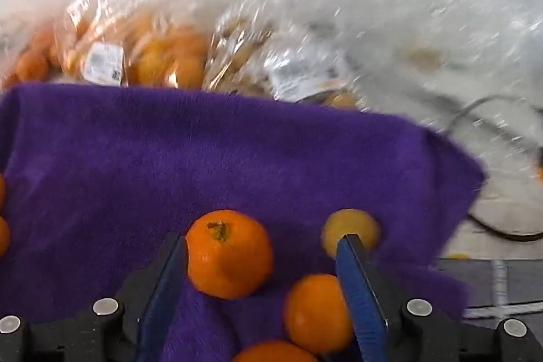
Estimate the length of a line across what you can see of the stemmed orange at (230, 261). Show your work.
Actual span ≈ 4.2 cm
Edges: (226, 209), (233, 299)
Span in the image = √((233 − 226)² + (299 − 209)²) = 90 px
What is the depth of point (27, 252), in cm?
17.8
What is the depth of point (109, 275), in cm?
16.9
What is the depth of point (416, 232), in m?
0.143
